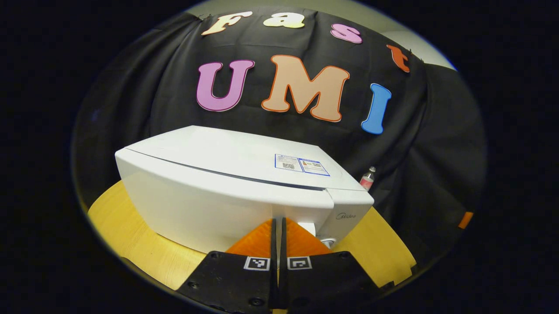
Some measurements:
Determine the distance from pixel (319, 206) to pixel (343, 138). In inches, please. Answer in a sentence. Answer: Between pixel (319, 206) and pixel (343, 138), the distance is 21.0 inches.
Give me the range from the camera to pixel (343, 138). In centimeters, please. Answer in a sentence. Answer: Pixel (343, 138) appears at a camera distance of 57.3 centimeters.
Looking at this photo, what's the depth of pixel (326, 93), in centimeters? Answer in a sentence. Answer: Pixel (326, 93) lies at roughly 50.3 centimeters from the camera.
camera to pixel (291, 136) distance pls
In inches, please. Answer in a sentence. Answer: From where the picture was taken, pixel (291, 136) is about 23.6 inches away.
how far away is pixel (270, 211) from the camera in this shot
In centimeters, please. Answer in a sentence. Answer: Along the camera's viewing axis, pixel (270, 211) is 12.8 centimeters out.
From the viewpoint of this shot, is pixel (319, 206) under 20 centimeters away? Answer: Yes
